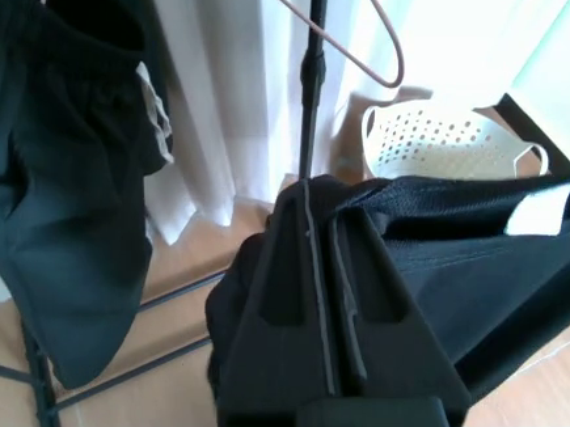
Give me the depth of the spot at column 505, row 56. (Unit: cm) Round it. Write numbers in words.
One hundred thirty-four centimetres.

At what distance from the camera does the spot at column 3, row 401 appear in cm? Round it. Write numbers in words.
One hundred seven centimetres.

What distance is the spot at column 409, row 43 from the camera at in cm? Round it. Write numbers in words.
One hundred seven centimetres.

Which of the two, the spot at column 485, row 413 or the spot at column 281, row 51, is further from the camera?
The spot at column 485, row 413.

